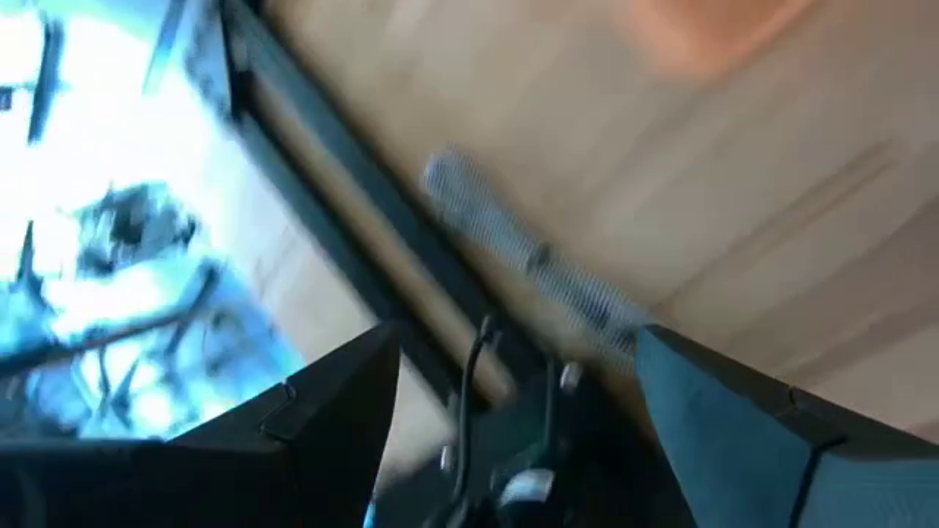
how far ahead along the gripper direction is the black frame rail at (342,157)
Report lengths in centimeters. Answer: 21.2 centimeters
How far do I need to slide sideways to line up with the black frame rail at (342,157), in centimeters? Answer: Left 9.4 centimeters
